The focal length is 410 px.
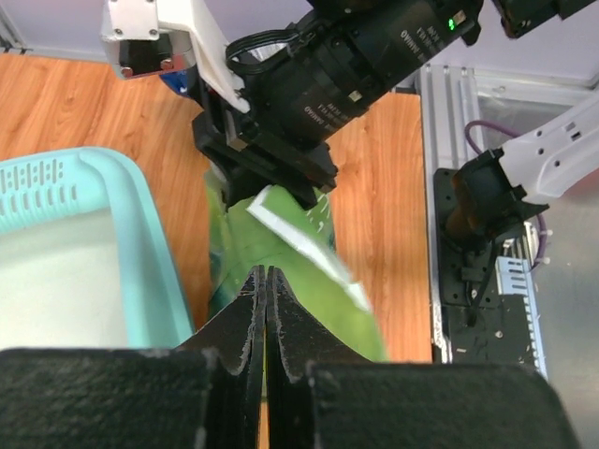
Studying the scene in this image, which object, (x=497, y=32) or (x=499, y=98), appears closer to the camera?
(x=497, y=32)

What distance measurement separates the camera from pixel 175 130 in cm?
60.4

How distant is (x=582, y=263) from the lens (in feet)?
1.819

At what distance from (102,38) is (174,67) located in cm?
3.3

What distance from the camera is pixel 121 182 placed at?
16.98 inches

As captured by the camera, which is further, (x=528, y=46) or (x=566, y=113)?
(x=528, y=46)

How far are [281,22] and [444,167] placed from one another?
1.106ft

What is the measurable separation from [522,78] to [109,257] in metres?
0.702

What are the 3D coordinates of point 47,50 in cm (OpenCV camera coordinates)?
(-44.9, -30.9, 68.4)

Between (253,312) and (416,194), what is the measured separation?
1.723ft

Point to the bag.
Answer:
(305, 281)

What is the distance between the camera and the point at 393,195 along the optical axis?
0.583m

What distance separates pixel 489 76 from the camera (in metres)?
0.693

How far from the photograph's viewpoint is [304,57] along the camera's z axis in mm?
213

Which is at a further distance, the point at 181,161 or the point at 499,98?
the point at 499,98

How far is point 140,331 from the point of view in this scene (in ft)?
1.059

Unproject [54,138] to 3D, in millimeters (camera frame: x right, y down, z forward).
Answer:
(-368, -129, 580)

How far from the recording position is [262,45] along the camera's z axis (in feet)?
0.719
